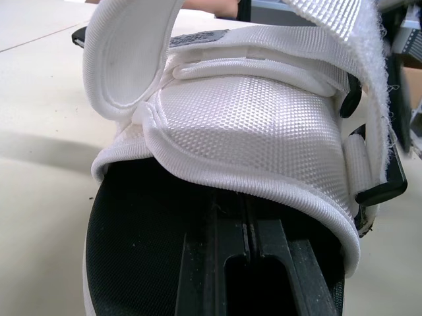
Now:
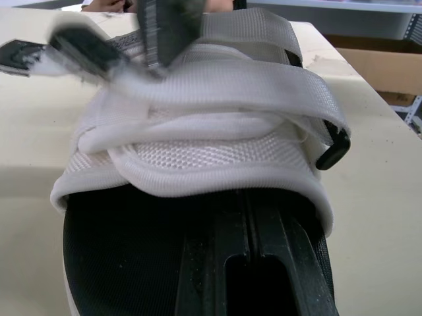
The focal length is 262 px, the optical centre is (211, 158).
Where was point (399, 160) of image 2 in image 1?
hidden
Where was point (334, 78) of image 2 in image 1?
hidden
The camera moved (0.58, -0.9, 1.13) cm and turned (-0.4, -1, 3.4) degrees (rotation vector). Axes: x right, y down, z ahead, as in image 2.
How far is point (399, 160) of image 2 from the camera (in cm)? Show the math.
Same point in image 1: hidden, so can't triangulate
Depth ≈ 16.2 cm
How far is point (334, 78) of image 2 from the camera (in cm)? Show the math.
Same point in image 1: hidden, so can't triangulate
Depth ≈ 28.0 cm
